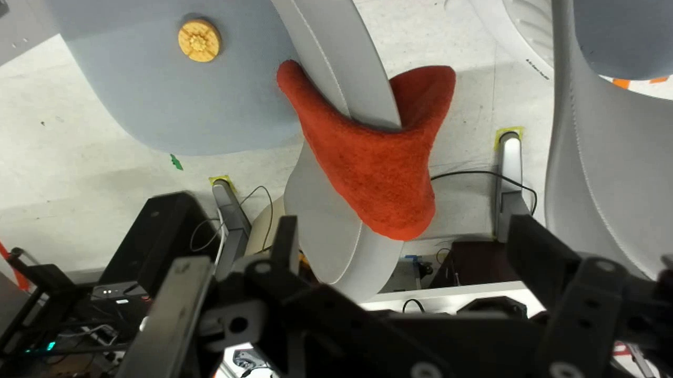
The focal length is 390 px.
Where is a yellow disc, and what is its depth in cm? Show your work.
Pixel: (199, 40)
Edge pixels: (178, 40), (221, 40)
Size in pixels = 221 - 178 = 43 px
Physical size ≈ 7.6 cm
Depth = focal length · physical size / size in pixels = 390 · 7.6 / 43 = 68.9 cm
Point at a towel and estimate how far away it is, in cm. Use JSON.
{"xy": [373, 168], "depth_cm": 32.3}
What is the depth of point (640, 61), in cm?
62.4
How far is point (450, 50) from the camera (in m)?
1.16
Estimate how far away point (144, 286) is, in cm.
123.0
